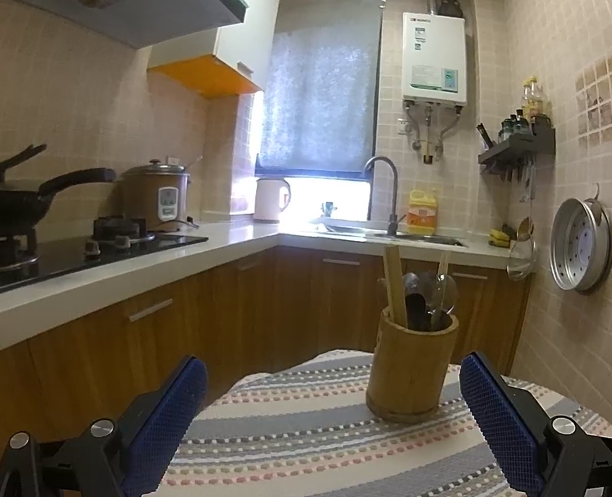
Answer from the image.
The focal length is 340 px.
From the viewpoint of this photo, the spot at column 308, row 420 is 0.35 m away.
The spot at column 170, row 95 is at a depth of 1.36 m.
The spot at column 286, row 123 is farther from the camera than the spot at column 308, row 275 by 0.52 m.
From the spot at column 95, row 297 to the spot at column 308, row 420 it is 0.39 m.
From the spot at column 286, row 123 to the spot at column 226, row 417 it is 1.75 m.
The spot at column 226, row 417 sits 0.34 m from the camera.
